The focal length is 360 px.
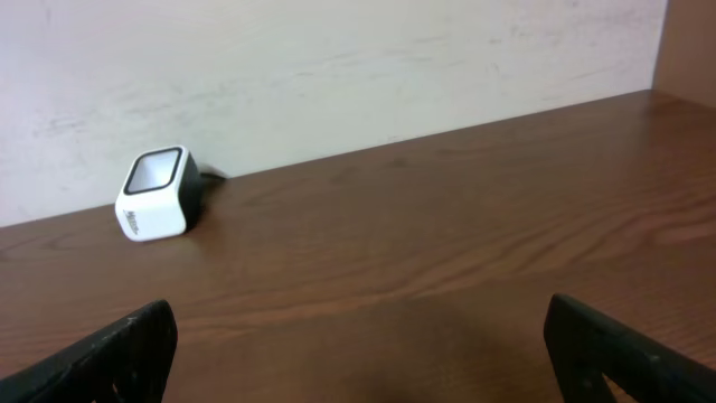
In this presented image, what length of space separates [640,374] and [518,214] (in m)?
0.339

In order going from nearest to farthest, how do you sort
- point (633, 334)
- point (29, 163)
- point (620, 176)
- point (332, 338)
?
point (633, 334), point (332, 338), point (620, 176), point (29, 163)

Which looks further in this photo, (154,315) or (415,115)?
(415,115)

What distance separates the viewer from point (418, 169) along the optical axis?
1.672 ft

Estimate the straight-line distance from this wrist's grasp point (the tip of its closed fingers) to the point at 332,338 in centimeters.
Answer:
21.5

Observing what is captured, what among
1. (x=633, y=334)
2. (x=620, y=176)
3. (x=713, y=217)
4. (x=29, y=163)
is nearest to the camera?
(x=633, y=334)

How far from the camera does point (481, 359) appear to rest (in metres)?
0.254

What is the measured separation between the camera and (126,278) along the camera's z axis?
42.4cm

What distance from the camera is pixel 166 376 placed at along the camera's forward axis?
8.8 cm

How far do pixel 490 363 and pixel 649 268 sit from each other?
160 millimetres

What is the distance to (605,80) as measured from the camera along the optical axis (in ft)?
1.888

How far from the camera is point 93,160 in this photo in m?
0.580

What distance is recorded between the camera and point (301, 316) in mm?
321

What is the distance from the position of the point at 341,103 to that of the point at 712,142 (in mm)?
471

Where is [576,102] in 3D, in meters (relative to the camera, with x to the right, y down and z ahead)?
(0.364, -0.160, 0.591)

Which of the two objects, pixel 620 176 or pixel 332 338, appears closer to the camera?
pixel 332 338

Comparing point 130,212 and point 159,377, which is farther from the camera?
point 130,212

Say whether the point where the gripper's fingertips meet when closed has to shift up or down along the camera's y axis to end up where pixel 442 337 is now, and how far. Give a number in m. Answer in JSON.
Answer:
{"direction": "down", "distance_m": 0.070}

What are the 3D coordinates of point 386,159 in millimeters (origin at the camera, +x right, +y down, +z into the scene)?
(49, -62, 558)

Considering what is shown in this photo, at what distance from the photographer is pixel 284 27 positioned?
0.505 meters

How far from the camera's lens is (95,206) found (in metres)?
0.621

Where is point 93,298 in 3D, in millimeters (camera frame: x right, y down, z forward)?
(-293, 110, 403)

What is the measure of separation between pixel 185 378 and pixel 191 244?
20.3 centimetres

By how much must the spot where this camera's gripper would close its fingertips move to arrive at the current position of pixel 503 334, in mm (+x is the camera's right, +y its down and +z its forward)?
(111, 64, 173)

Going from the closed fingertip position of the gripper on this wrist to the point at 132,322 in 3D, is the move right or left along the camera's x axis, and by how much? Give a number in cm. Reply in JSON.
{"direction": "left", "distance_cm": 4.9}

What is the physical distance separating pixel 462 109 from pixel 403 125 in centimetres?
9.8

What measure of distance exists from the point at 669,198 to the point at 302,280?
0.373 meters
